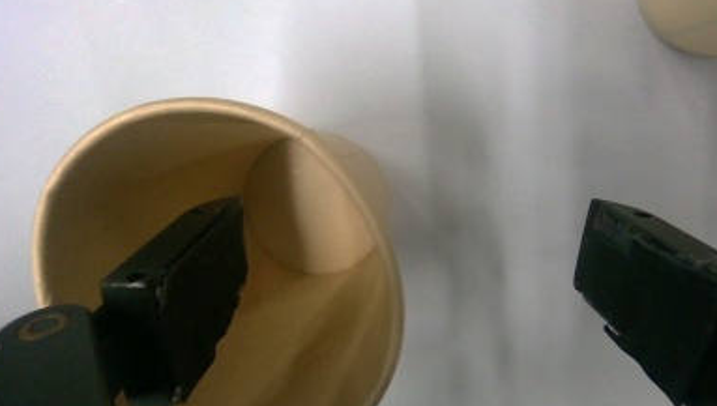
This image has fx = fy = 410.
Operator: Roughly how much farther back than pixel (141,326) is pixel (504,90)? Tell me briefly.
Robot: Estimated 7.4 cm.
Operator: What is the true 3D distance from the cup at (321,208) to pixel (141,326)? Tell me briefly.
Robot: roughly 9.3 cm
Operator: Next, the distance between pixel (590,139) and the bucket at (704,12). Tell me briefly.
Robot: roughly 4.4 cm
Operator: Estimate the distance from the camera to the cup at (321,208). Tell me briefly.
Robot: It's about 15.1 cm away.
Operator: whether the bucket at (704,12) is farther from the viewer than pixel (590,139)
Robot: no
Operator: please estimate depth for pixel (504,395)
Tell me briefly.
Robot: I'd say 16.1 cm.
